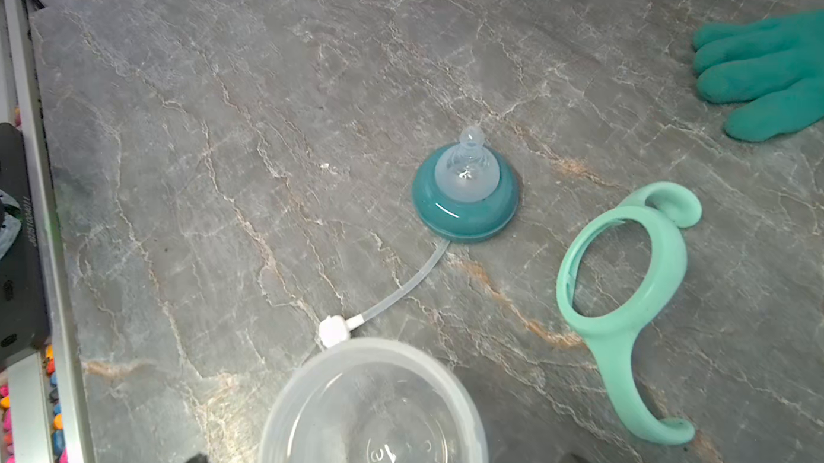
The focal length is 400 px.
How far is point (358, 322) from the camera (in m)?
0.24
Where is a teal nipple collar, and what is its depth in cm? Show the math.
Position in the image: (464, 190)
Edges: (426, 224), (505, 160)
Size in pixels = sqrt((505 - 426)^2 + (224 - 160)^2) = 102 px
Actual size ≈ 6.3 cm
Depth = focal length * actual size / size in pixels = 400 * 6.3 / 102 = 24.7 cm
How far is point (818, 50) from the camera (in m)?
0.27
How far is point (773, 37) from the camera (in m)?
0.28
